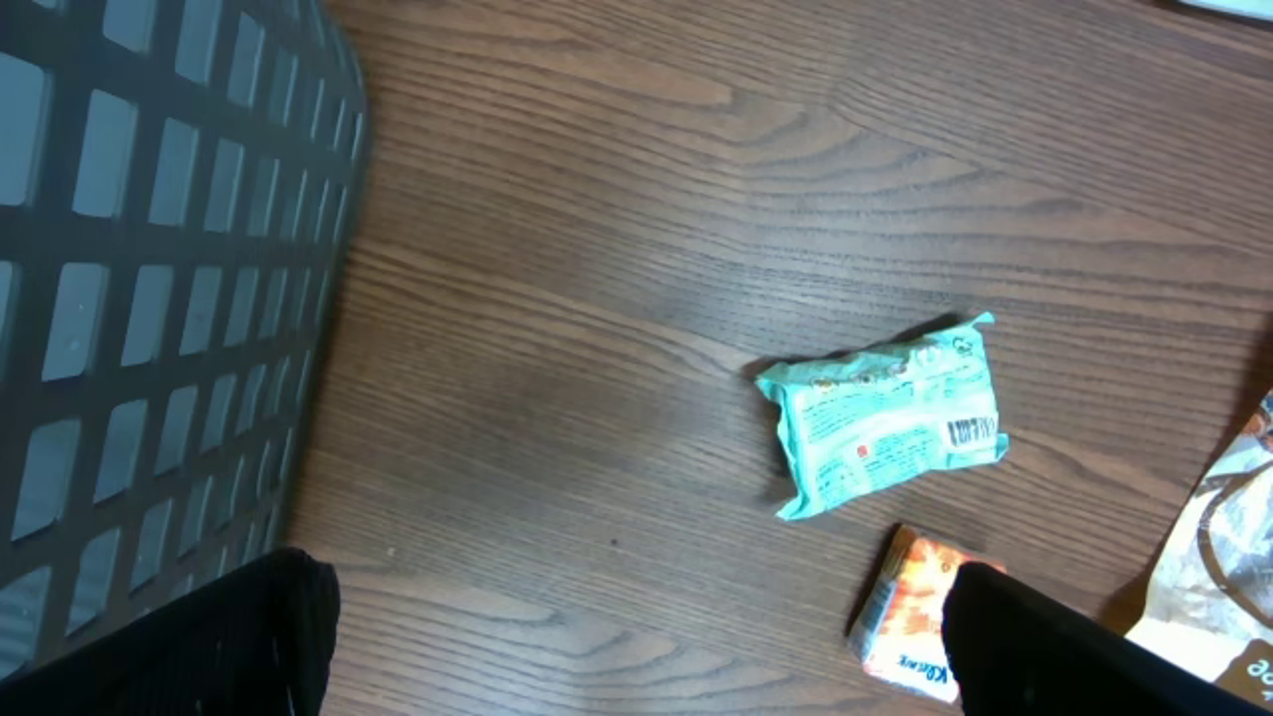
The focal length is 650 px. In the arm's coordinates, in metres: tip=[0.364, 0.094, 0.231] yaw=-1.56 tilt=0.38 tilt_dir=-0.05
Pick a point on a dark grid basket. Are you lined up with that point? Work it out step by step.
Dark grid basket: pixel (183, 112)
Going straight down, the gripper lands at: (627, 388)
Error right in the picture ≈ -0.111 m
Error up in the picture ≈ 0.088 m
Picture right, in the arm's axes = (cos(yaw), sin(yaw)) = (cos(-1.56), sin(-1.56)) = (0.011, -1.000)
Picture up, in the arm's axes = (-sin(yaw), cos(yaw)) = (1.000, 0.011)
Move = error right * picture right + error up * picture up = -0.111 * (0.011, -1.000) + 0.088 * (1.000, 0.011) = (0.087, 0.112) m
Target = tip + move = (0.364, 0.094) + (0.087, 0.112) = (0.451, 0.206) m
Distance to move = sqrt(0.087^2 + 0.112^2) = 0.142 m
Lined up (within 0.02 m)? 0.142 >= 0.02, so no
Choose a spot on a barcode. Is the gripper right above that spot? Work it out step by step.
Barcode: pixel (969, 430)
Going straight down, the gripper lands at: (627, 388)
Error right in the picture ≈ 0.170 m
Error up in the picture ≈ -0.018 m
Picture right, in the arm's axes = (cos(yaw), sin(yaw)) = (cos(-1.56), sin(-1.56)) = (0.011, -1.000)
Picture up, in the arm's axes = (-sin(yaw), cos(yaw)) = (1.000, 0.011)
Move = error right * picture right + error up * picture up = 0.170 * (0.011, -1.000) + (-0.018) * (1.000, 0.011) = (-0.016, -0.170) m
Target = tip + move = (0.364, 0.094) + (-0.016, -0.170) = (0.348, -0.076) m
Distance to move = sqrt((-0.016)^2 + (-0.170)^2) = 0.171 m
Lined up (within 0.02 m)? 0.171 >= 0.02, so no
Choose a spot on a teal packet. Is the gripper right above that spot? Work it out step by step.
Teal packet: pixel (890, 410)
Going straight down, the gripper lands at: (627, 388)
Error right in the picture ≈ 0.127 m
Error up in the picture ≈ -0.007 m
Picture right, in the arm's axes = (cos(yaw), sin(yaw)) = (cos(-1.56), sin(-1.56)) = (0.011, -1.000)
Picture up, in the arm's axes = (-sin(yaw), cos(yaw)) = (1.000, 0.011)
Move = error right * picture right + error up * picture up = 0.127 * (0.011, -1.000) + (-0.007) * (1.000, 0.011) = (-0.006, -0.127) m
Target = tip + move = (0.364, 0.094) + (-0.006, -0.127) = (0.358, -0.033) m
Distance to move = sqrt((-0.006)^2 + (-0.127)^2) = 0.127 m
Lined up (within 0.02 m)? 0.127 >= 0.02, so no
